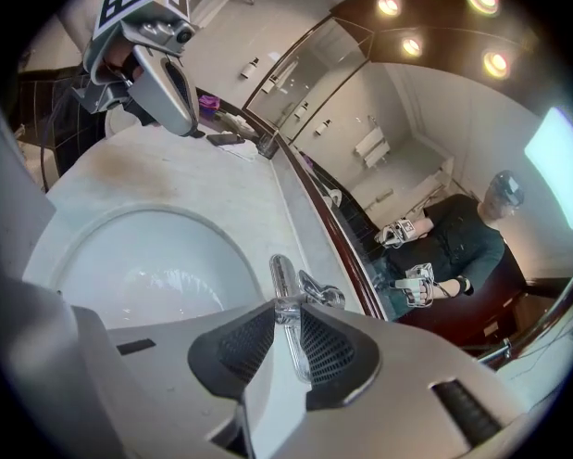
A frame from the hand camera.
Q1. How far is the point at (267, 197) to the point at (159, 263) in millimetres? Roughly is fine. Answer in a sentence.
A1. A straight line from the point at (267, 197) to the point at (159, 263) would be 371mm long.

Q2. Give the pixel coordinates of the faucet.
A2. (284, 274)

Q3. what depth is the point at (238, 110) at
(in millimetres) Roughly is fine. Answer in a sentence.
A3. The depth at the point at (238, 110) is 850mm.

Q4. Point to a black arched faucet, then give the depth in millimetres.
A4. I don't see the black arched faucet anywhere in the frame.

